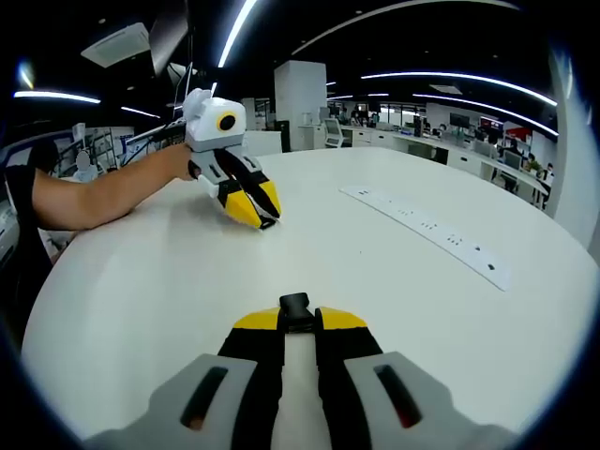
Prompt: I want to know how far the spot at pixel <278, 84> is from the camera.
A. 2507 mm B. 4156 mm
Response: B. 4156 mm

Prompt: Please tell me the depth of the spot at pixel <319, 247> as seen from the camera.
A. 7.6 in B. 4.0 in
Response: A. 7.6 in

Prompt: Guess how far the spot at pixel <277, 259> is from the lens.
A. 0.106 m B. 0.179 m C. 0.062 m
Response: B. 0.179 m

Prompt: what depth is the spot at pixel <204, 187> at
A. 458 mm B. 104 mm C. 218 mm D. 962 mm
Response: C. 218 mm

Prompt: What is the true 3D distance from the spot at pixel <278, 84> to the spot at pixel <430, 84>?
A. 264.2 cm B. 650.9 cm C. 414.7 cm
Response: C. 414.7 cm

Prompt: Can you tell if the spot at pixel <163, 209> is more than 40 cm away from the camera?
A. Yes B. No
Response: B. No

